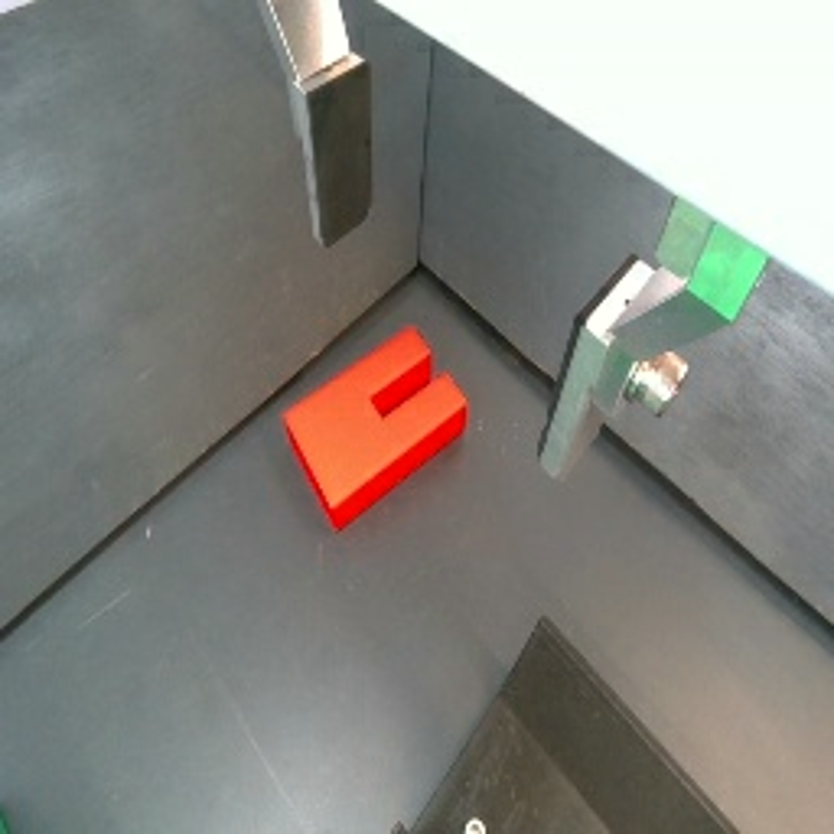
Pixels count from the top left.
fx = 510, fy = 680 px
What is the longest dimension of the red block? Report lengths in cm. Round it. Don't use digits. Ten centimetres.
